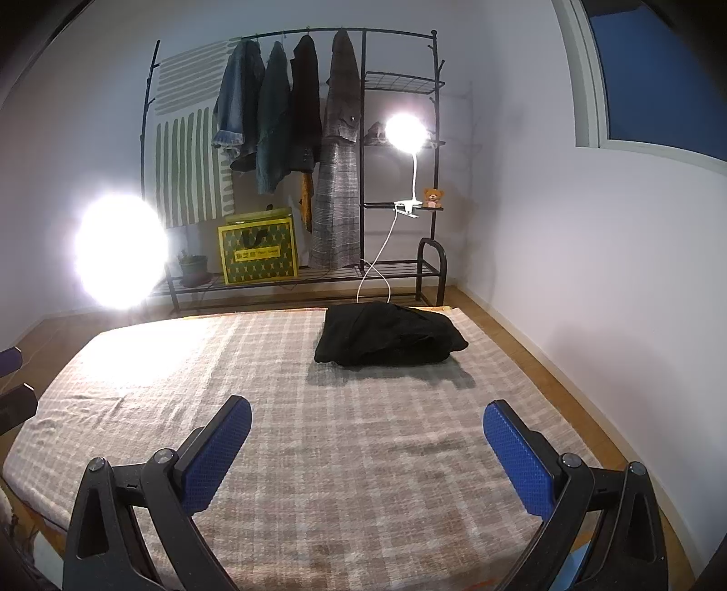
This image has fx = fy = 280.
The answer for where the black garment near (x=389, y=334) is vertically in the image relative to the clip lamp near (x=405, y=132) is down.
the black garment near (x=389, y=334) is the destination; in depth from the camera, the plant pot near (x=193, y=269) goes closer
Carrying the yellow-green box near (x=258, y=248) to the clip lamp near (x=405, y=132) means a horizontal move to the right in the frame.
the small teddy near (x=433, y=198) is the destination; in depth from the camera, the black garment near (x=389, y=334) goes farther
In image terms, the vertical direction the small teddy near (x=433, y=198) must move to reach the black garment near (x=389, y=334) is down.
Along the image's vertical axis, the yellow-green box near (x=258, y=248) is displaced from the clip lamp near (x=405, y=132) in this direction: down.
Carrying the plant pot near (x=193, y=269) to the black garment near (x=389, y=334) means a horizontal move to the right in the frame.
